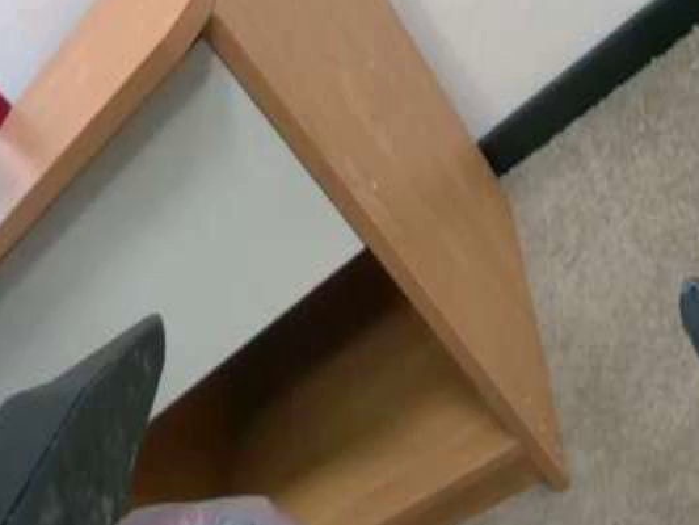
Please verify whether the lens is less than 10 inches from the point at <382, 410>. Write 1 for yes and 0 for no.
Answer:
0
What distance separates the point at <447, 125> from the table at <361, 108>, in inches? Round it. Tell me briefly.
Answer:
roughly 9 inches
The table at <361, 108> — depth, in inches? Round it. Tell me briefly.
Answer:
The depth is 19 inches.
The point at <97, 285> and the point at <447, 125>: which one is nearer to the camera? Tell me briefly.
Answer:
The point at <97, 285>, it seems.
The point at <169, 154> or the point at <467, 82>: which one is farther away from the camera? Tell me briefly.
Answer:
The point at <467, 82> lies farther out.
